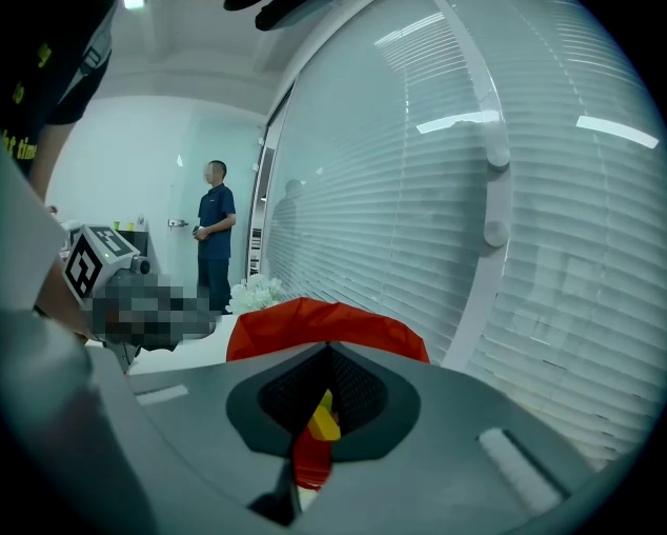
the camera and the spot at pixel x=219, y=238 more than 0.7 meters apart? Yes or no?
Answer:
yes
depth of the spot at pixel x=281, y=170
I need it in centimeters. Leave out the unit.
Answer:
78.1
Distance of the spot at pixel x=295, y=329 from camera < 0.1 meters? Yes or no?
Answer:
no
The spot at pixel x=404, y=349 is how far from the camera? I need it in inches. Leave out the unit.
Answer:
6.2
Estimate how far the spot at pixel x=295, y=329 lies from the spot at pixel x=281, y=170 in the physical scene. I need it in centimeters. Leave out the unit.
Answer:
90.0
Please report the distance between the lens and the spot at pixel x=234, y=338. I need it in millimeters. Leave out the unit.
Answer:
119
